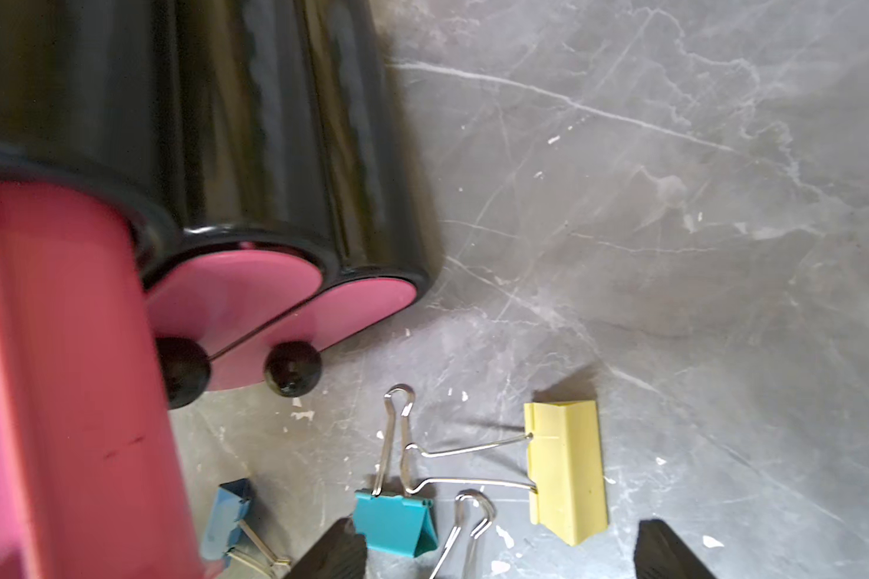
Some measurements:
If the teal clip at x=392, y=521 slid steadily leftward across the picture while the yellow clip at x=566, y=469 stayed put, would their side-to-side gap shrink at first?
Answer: no
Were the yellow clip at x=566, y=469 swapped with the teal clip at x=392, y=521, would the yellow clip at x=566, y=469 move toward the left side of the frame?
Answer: yes
